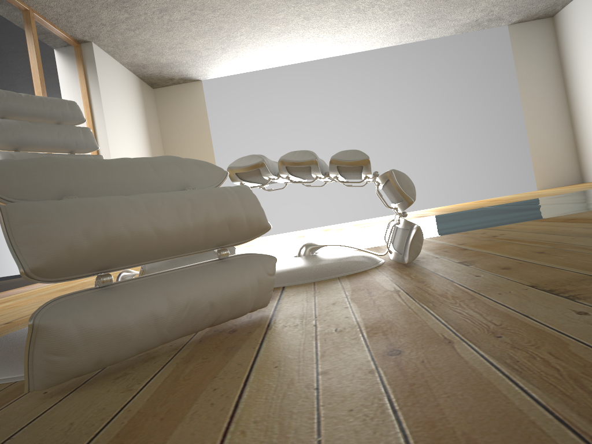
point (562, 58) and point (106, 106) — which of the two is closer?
point (106, 106)

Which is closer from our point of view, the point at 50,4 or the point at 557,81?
the point at 50,4

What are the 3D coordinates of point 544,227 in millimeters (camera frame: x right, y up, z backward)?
(993, -83, -2045)

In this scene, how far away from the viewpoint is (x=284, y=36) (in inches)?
252

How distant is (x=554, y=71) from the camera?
293 inches

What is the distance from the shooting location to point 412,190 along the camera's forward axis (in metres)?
1.54

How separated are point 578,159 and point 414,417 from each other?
8.02 meters

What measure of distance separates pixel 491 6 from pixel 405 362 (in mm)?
6921

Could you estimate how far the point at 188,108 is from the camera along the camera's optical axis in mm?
7633

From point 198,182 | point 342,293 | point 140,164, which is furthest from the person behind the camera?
point 342,293

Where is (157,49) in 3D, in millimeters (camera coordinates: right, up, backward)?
(-1647, 1870, -6096)

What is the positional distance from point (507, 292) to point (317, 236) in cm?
365

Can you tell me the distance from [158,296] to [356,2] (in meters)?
5.44

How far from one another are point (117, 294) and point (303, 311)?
16.4 inches

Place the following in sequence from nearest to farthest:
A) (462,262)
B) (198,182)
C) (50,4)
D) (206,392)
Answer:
1. (206,392)
2. (198,182)
3. (462,262)
4. (50,4)

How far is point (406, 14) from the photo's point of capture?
6.34 m

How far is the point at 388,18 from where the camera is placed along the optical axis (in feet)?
20.9

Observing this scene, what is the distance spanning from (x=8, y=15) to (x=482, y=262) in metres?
4.39

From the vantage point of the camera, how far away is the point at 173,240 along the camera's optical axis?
950 millimetres

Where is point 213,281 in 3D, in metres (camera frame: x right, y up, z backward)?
(-0.16, -0.15, -1.01)

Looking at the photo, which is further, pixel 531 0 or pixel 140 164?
pixel 531 0

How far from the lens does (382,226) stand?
450cm

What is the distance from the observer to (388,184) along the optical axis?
1.57m
